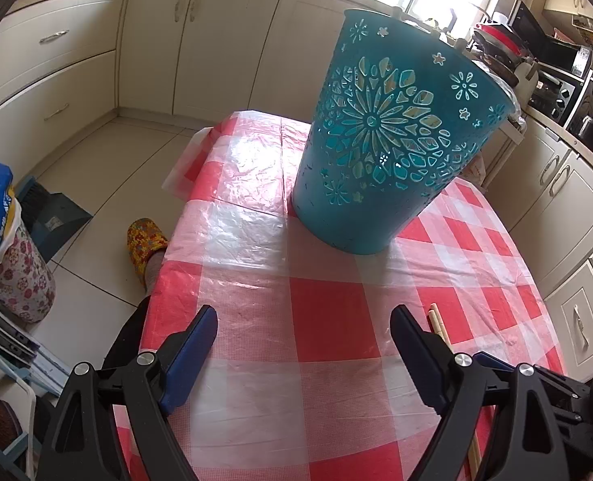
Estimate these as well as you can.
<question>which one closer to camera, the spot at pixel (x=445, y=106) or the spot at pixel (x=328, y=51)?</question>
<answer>The spot at pixel (x=445, y=106)</answer>
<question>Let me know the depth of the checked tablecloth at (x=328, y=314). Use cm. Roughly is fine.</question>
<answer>Approx. 15 cm</answer>
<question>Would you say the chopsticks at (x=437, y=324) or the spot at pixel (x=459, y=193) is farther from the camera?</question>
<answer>The spot at pixel (x=459, y=193)</answer>
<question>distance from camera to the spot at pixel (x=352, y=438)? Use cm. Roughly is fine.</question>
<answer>Approx. 10 cm</answer>
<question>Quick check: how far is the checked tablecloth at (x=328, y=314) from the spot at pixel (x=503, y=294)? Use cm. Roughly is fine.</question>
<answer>Approx. 25 cm</answer>
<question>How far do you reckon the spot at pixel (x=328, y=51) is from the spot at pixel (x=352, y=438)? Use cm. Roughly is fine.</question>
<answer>Approx. 103 cm</answer>
